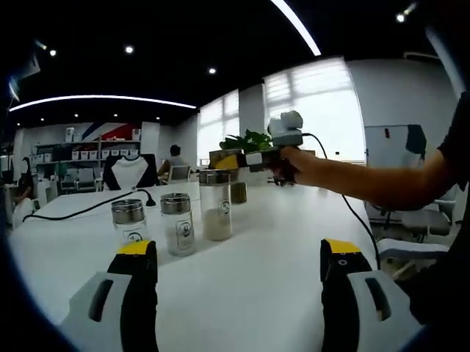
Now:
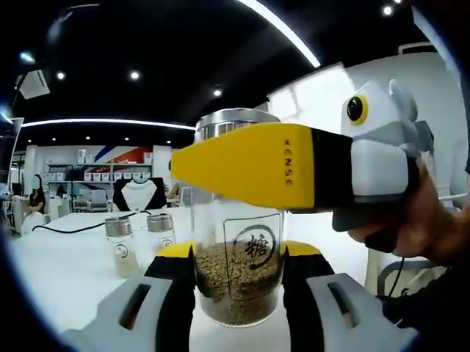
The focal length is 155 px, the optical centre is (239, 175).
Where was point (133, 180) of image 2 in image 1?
[123, 157]
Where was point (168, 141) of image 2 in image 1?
[157, 118]
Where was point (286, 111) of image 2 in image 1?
[280, 95]
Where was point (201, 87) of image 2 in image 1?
[196, 65]
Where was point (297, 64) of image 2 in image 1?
[296, 50]
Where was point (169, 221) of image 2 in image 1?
[186, 202]
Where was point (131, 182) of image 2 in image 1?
[122, 159]
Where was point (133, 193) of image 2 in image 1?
[123, 171]
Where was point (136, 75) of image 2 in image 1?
[130, 50]
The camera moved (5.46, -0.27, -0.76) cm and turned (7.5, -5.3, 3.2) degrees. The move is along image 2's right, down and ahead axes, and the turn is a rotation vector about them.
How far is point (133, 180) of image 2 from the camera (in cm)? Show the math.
Same point in image 1: (123, 157)
Lens distortion: too large to triangulate
Depth: about 104.3 cm
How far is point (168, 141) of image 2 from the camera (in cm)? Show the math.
Same point in image 1: (157, 118)
Lens distortion: too large to triangulate
Depth: about 499.9 cm
